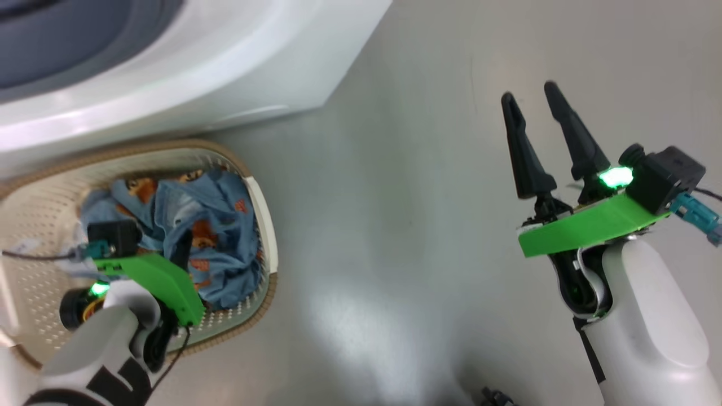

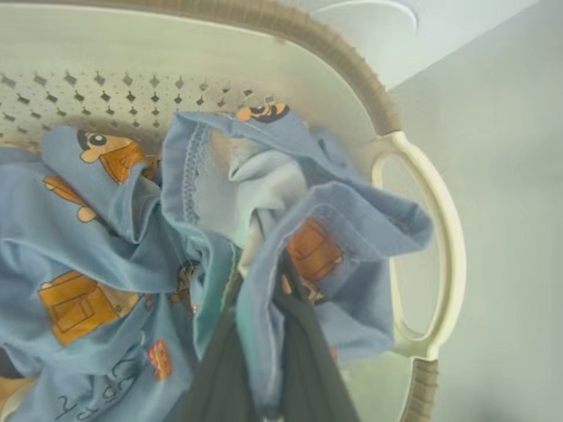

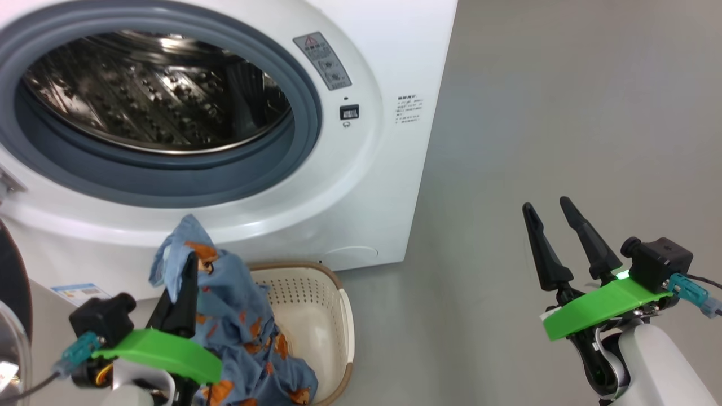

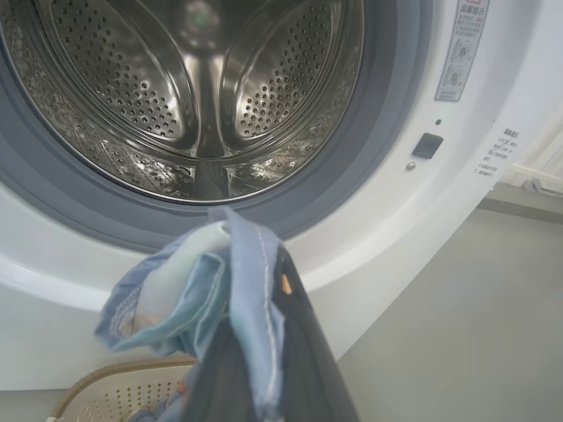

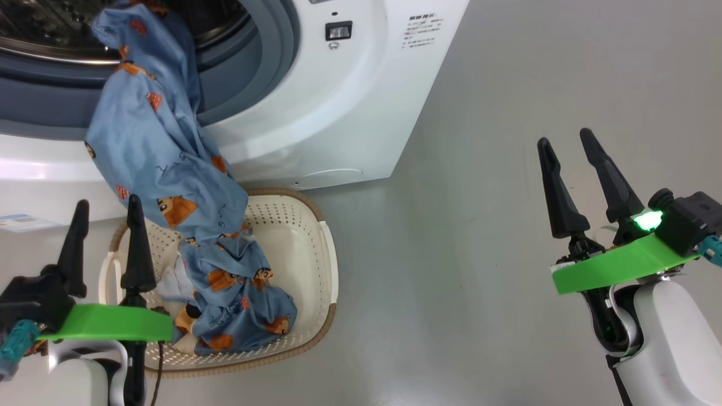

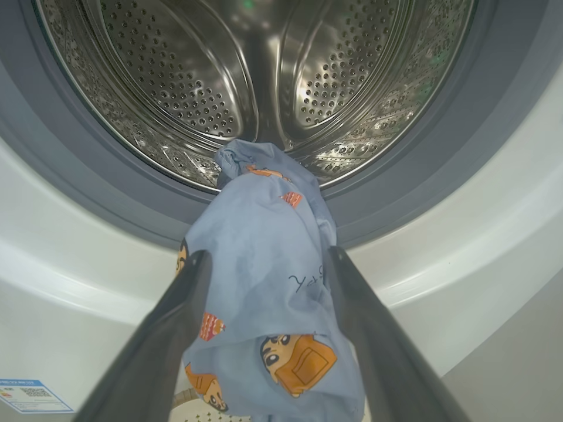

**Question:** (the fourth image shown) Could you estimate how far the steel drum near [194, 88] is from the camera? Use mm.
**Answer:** Roughly 478 millimetres.

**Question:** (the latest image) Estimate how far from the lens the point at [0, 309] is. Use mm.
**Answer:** Around 210 millimetres.

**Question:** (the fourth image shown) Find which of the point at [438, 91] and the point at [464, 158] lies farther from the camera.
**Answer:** The point at [464, 158] is the farther one.

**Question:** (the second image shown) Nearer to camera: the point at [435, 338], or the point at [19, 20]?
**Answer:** Should be the point at [19, 20].

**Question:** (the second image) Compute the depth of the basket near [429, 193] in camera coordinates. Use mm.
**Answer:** Its depth is about 134 millimetres.

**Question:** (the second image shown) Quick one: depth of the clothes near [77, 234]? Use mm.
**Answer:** Its depth is about 144 millimetres.

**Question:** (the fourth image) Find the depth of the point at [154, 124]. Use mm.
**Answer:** The point at [154, 124] sits about 512 millimetres away.

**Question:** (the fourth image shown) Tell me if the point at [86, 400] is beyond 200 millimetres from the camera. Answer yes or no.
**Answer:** Yes

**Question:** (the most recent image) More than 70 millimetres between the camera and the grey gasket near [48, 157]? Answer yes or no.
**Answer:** Yes

